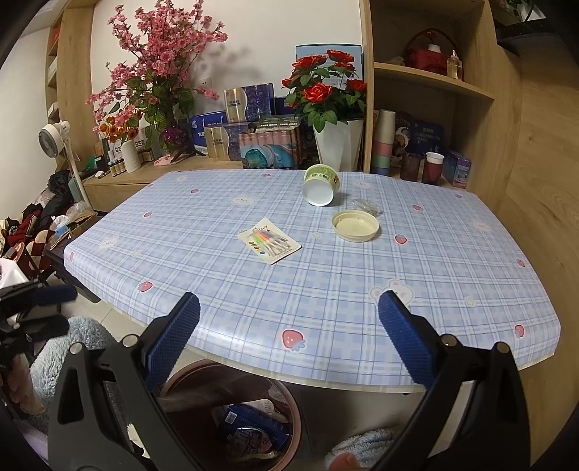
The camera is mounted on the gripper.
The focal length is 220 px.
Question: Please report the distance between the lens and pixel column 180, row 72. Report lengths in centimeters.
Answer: 82.1 centimeters.

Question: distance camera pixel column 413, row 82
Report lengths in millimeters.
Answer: 604 millimeters.

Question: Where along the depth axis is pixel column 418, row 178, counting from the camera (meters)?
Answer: 0.680 meters.

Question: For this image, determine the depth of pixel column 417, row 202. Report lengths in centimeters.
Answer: 50.5 centimeters.

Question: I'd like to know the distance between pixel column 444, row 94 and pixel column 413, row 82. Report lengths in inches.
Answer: 8.0 inches.

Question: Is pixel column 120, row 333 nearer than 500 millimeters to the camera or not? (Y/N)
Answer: N.

